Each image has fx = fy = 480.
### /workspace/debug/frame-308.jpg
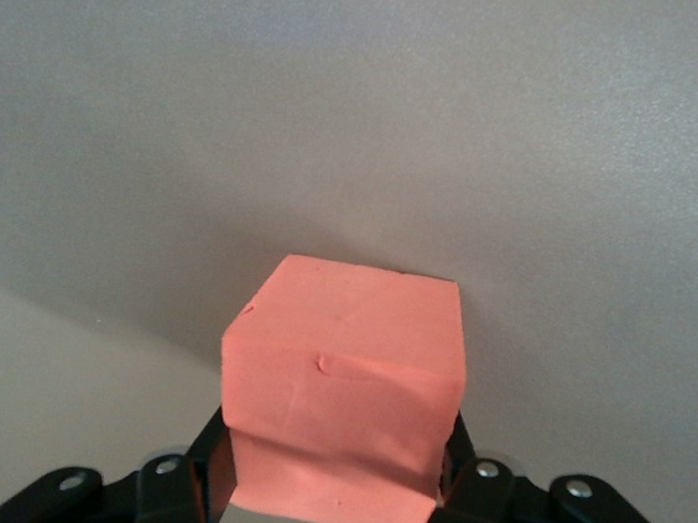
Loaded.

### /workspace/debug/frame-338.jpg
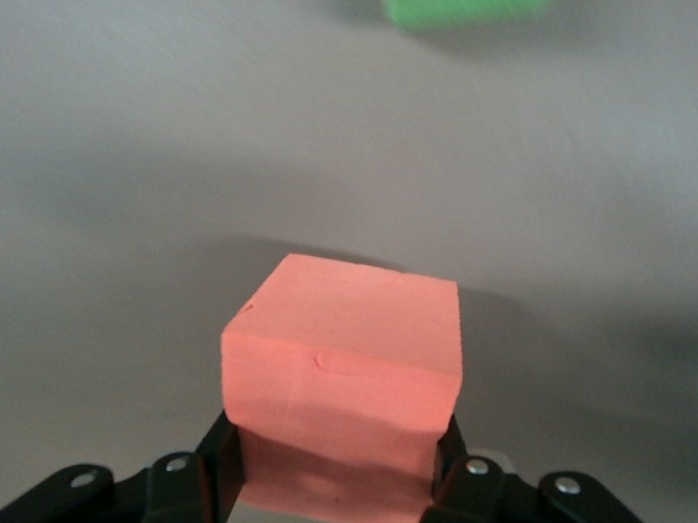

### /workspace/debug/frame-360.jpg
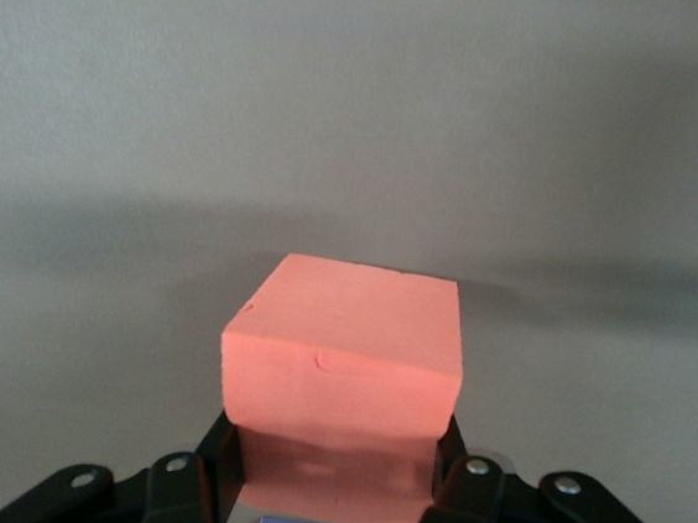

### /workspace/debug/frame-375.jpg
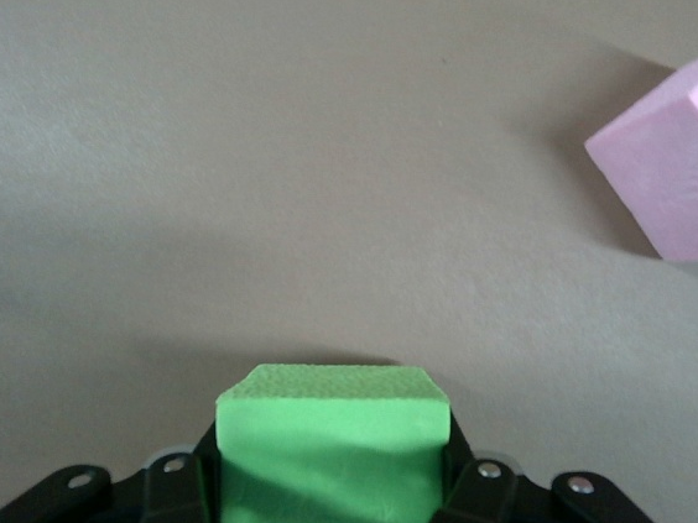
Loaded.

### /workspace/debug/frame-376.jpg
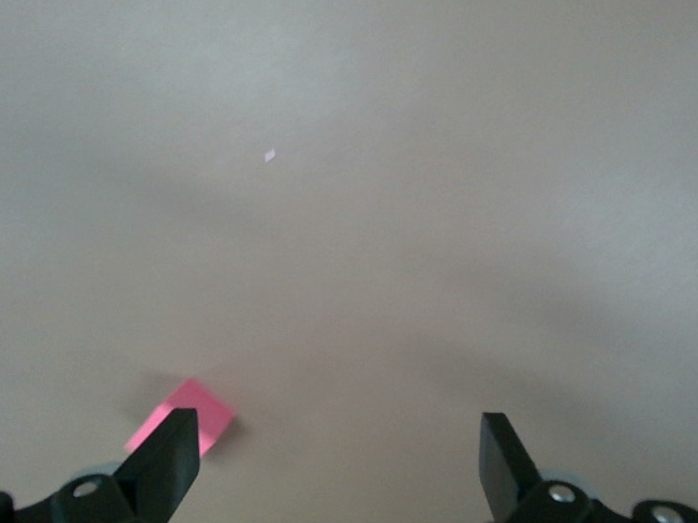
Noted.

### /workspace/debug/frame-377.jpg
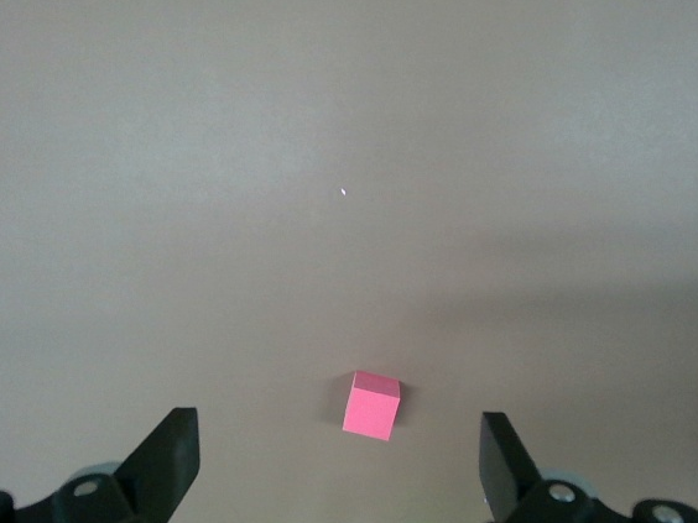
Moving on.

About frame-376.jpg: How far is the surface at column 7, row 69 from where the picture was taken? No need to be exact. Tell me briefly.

I'd say 454 mm.

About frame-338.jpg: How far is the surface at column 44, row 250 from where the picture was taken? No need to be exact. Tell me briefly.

Depth: 235 mm.

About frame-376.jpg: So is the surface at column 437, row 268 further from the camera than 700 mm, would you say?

No.

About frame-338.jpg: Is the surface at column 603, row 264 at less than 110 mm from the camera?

No.

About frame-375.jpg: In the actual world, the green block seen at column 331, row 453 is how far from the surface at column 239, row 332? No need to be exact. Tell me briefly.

My estimate is 79 mm.

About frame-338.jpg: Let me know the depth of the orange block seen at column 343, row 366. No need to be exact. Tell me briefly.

That's 117 mm.

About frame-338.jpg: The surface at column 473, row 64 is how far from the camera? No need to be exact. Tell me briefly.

Its depth is about 198 mm.

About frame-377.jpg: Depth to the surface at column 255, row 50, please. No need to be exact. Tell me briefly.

Roughly 594 mm.

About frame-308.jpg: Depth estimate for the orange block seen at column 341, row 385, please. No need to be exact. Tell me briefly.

116 mm or so.

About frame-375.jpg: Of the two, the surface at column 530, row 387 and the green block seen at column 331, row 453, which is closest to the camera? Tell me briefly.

I'd say the green block seen at column 331, row 453.

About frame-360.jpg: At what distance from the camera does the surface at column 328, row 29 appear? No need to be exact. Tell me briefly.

That's 190 mm.

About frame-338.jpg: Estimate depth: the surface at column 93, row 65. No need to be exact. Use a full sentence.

The camera is 216 mm from the surface at column 93, row 65.

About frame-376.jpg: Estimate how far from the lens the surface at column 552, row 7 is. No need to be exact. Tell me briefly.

Depth: 390 mm.

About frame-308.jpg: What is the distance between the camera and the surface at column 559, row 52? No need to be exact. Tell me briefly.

It's about 137 mm away.

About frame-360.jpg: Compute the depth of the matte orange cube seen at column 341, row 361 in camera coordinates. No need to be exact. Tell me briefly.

Its depth is about 112 mm.

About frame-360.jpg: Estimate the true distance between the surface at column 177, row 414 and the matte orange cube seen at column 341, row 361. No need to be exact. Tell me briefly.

Estimated: 140 mm.

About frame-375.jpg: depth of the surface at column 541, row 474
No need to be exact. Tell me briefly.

195 mm from the camera.

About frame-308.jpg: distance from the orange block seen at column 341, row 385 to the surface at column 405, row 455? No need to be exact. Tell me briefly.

About 25 mm, straight-line.

